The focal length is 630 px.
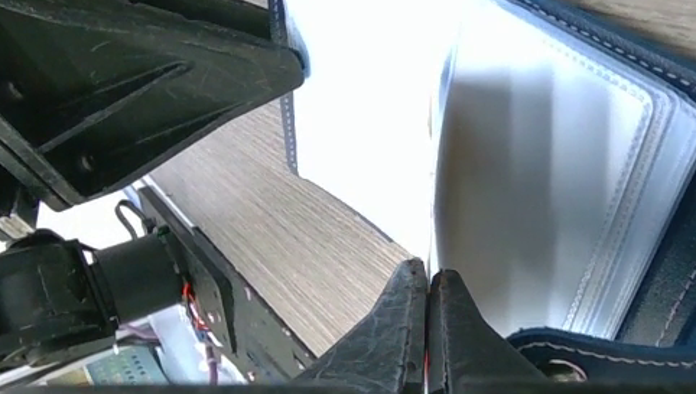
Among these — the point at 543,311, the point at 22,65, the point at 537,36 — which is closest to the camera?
the point at 537,36

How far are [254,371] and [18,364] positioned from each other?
15.4 centimetres

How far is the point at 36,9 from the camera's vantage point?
169mm

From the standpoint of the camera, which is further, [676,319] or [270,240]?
[270,240]

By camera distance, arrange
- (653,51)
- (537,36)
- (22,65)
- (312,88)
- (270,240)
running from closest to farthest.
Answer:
(653,51)
(537,36)
(22,65)
(312,88)
(270,240)

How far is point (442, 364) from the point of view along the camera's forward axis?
3.37 inches

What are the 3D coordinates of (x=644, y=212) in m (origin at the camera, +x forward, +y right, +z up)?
(0.122, 0.061, -0.003)

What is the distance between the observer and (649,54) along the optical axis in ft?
0.376

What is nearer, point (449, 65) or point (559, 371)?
point (559, 371)

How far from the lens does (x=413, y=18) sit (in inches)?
6.63

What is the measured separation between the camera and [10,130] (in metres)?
0.187

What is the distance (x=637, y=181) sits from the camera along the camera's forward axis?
0.121 metres

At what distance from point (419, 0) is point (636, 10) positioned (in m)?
0.062

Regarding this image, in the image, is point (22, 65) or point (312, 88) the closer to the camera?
point (22, 65)

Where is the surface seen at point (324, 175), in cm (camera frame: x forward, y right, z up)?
(23.7, -0.8, 0.8)

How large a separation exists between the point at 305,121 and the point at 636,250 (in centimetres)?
13.4

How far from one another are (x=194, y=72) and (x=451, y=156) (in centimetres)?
8.5

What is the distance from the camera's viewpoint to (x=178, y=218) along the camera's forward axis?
0.540 meters

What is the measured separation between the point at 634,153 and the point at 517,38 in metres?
0.039

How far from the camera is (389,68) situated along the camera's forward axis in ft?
0.604

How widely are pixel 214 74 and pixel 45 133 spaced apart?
1.98 inches

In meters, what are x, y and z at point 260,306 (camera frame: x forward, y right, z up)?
(0.412, -0.054, -0.071)

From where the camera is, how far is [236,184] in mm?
380
